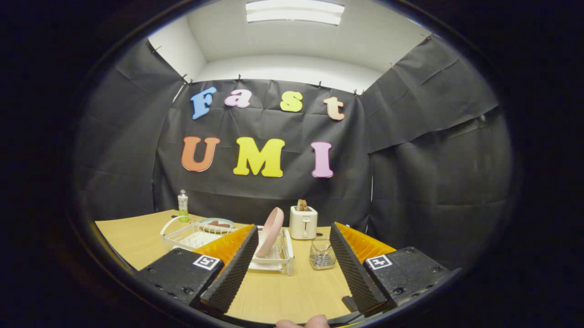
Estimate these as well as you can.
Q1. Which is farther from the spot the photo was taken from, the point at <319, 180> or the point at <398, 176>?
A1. The point at <319, 180>.

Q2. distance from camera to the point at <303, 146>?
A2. 42.8 in.

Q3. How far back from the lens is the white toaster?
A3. 25.3 in.

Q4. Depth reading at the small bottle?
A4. 23.3 in.

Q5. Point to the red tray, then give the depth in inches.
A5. Not found.

